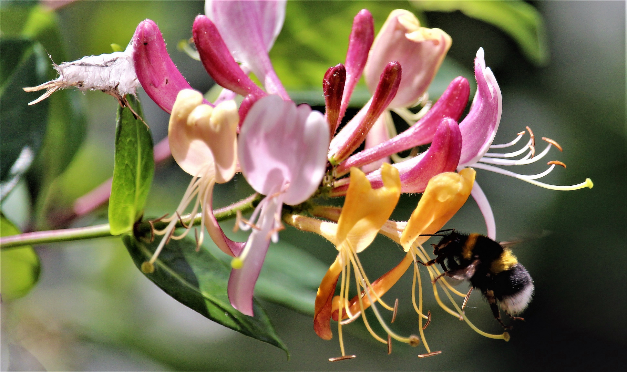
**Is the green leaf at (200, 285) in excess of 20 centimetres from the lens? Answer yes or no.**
No.

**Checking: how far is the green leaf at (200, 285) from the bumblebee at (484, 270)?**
3.8 centimetres.

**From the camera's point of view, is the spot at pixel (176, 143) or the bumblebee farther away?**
The bumblebee.

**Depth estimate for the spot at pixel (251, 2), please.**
9.1 centimetres.

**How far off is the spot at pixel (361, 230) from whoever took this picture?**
7.7 centimetres.

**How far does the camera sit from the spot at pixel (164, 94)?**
8.2 centimetres.

